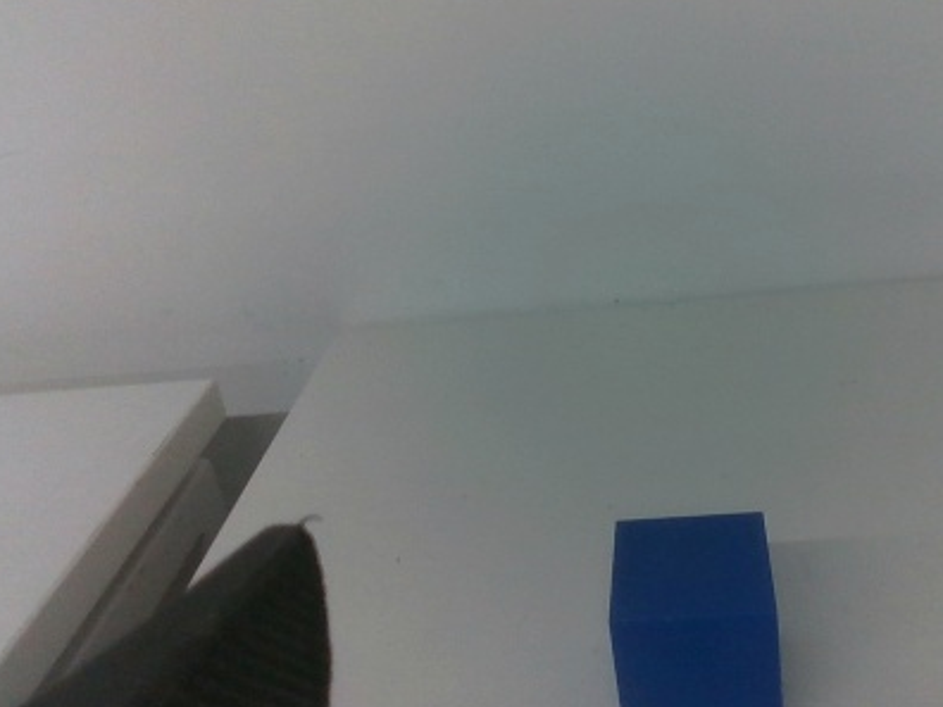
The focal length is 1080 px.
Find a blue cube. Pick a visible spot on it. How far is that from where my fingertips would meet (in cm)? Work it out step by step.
Where the fingertips would meet: pixel (653, 598), depth ≈ 11.9 cm
Blue cube: pixel (691, 593), depth ≈ 31.6 cm
Ahead = object depth - fingertip depth = 31.6 - 11.9 = 19.7 cm
Right of the fingertips ≈ 1.8 cm
Down from the fingertips ≈ 5.0 cm
Total distance = √(ahead² + right² + down²) = √(19.7² + 1.8² + 5.0²) = 20.4 cm
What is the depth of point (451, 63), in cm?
57.2
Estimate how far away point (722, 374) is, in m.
0.548
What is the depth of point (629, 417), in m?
0.519
